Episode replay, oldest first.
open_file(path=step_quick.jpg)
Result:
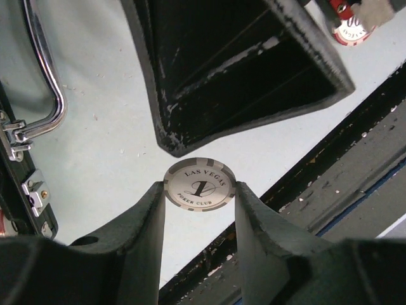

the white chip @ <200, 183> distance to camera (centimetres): 14
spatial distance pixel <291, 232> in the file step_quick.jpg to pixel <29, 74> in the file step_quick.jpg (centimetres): 20
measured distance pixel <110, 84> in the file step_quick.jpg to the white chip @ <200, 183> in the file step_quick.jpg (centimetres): 11
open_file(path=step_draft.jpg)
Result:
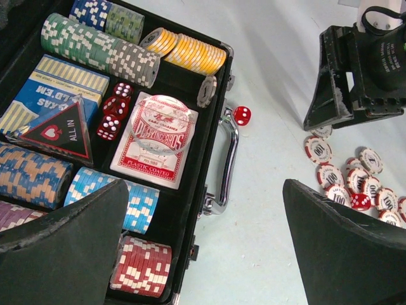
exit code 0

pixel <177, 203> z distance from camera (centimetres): 25
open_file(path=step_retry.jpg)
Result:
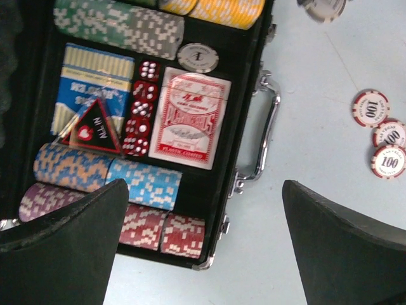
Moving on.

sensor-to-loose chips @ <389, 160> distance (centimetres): 30
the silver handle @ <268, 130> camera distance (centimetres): 29
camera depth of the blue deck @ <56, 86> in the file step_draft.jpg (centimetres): 26
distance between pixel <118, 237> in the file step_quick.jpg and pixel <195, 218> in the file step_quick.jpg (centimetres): 19
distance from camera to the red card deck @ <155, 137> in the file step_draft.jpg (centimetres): 26
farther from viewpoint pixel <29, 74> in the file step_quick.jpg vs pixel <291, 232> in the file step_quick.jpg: pixel <29, 74> in the file step_quick.jpg
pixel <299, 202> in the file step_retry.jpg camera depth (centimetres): 12
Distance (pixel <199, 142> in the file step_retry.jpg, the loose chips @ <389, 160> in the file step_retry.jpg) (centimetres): 21
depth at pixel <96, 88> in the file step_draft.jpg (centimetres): 27
